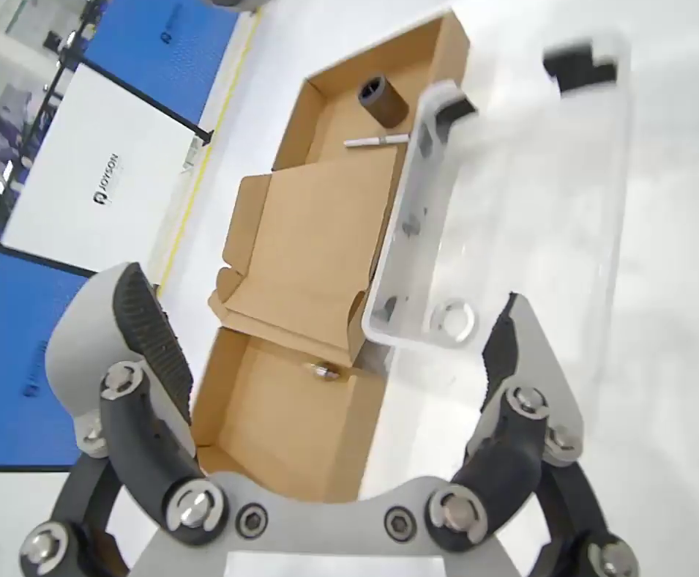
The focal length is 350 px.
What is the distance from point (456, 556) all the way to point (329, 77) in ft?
2.47

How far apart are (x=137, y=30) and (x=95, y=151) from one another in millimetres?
1021

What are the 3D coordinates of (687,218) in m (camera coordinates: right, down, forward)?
(0.288, -0.059, 0.300)

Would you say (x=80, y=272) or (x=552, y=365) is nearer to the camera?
(x=552, y=365)

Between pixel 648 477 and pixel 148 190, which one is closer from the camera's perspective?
pixel 648 477

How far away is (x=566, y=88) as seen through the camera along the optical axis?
0.34 metres

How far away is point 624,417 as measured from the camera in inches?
11.44

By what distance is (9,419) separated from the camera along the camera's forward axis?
2.17m

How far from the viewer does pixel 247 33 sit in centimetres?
312.9

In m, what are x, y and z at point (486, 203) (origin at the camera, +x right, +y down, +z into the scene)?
(0.161, -0.100, 0.421)

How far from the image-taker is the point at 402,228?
0.39m

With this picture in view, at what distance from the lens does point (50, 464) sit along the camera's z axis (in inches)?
93.18

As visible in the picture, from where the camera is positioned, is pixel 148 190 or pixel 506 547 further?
pixel 148 190

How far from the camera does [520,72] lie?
17.52 inches

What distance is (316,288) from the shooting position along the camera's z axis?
49.9 centimetres

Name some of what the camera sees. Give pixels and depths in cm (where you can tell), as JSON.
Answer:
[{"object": "thin white rod", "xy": [375, 142]}, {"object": "clear plastic tray", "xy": [408, 211]}, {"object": "dark cylindrical sleeve", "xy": [383, 100], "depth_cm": 51.7}, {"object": "small white ring", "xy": [452, 321]}, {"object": "brown cardboard box", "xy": [305, 228], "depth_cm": 54.6}, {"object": "small metal bolt", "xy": [324, 370]}]

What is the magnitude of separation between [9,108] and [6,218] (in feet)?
7.19

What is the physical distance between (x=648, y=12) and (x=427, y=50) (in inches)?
11.12
